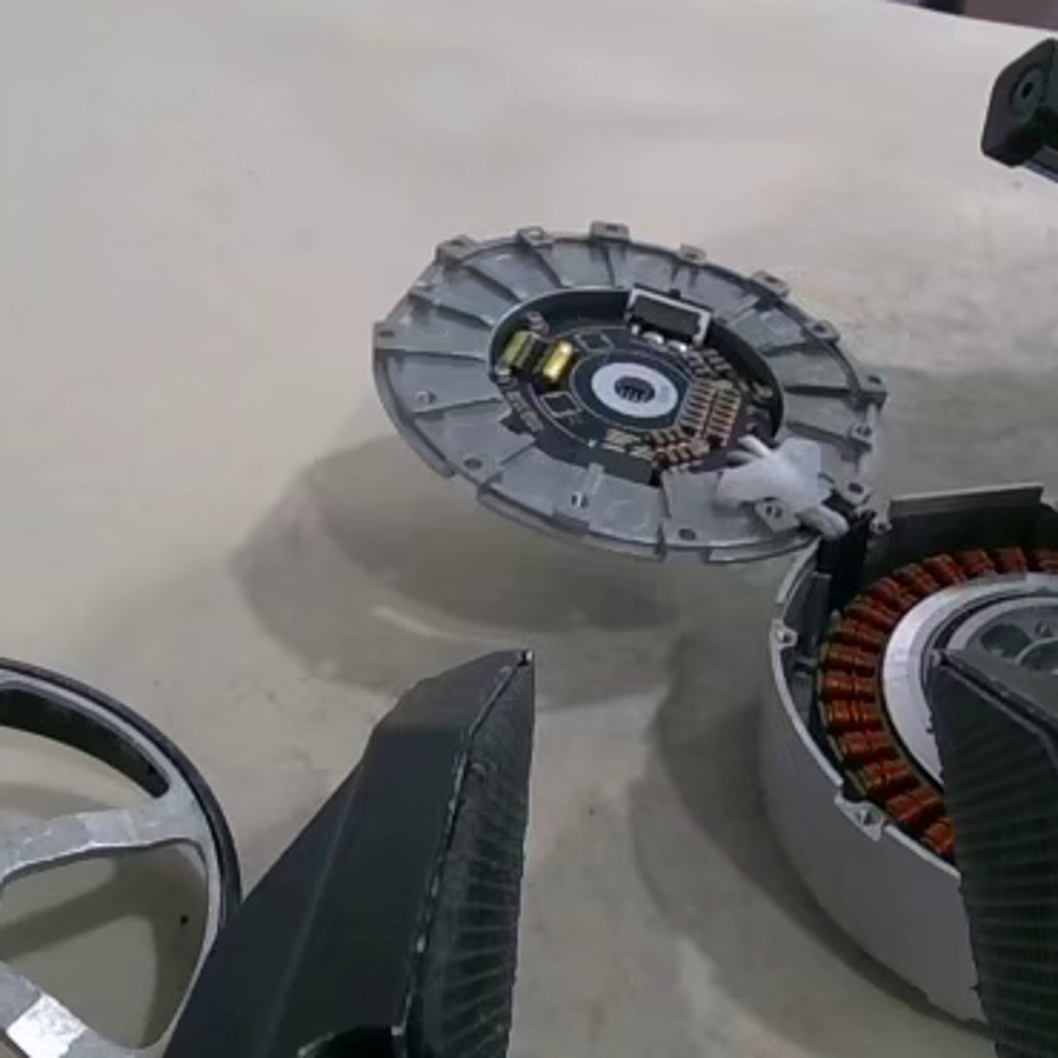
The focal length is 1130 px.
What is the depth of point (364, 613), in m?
0.203
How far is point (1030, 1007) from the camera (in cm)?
7.9
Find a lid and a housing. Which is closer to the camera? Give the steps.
Lid: at (621, 393), depth ~ 19.1 cm
Housing: at (859, 867), depth ~ 13.8 cm
Compare the depths: 13.8 < 19.1
Closer to the camera: housing
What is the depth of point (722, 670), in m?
0.194
